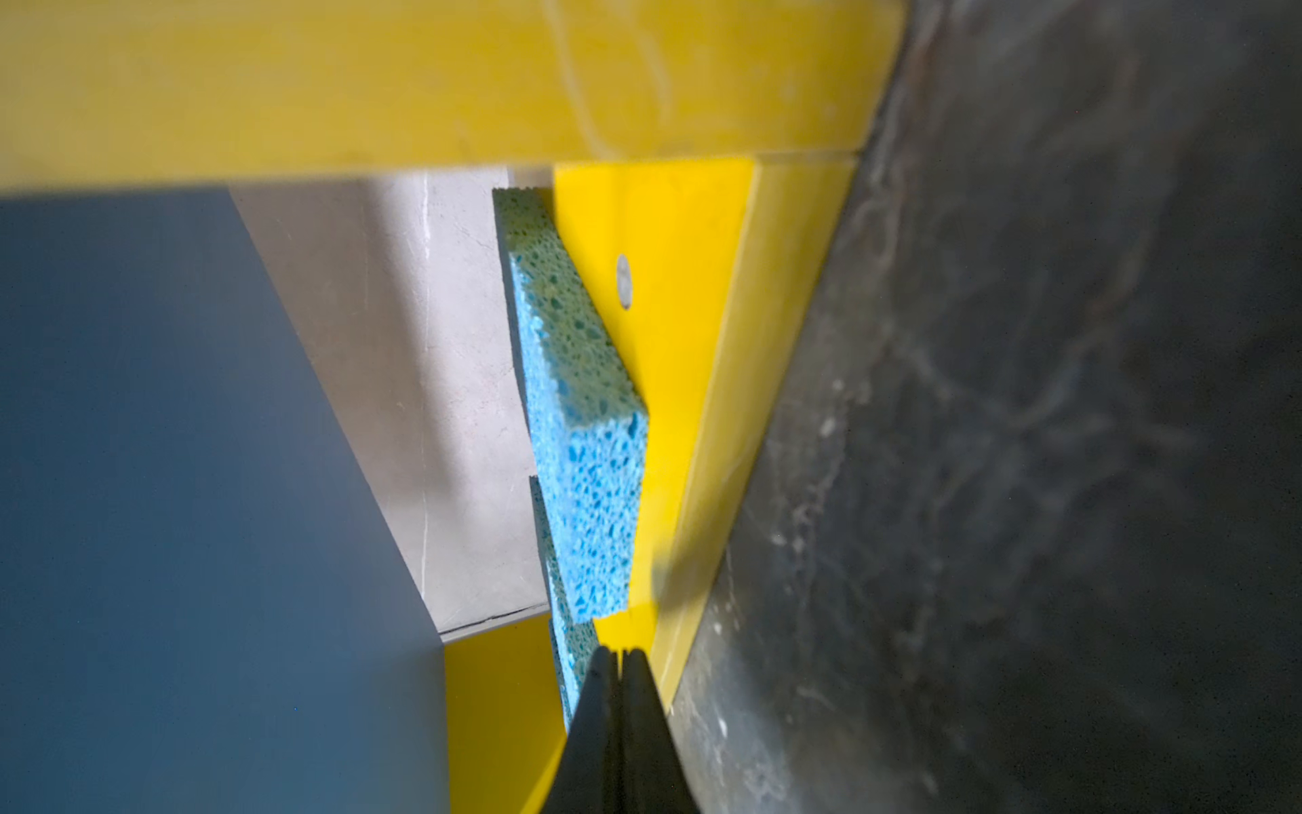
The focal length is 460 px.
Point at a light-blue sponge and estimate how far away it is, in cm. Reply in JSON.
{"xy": [585, 408], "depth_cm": 8.7}
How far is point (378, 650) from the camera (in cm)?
27.5
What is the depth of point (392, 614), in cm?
31.7
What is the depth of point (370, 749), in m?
0.232
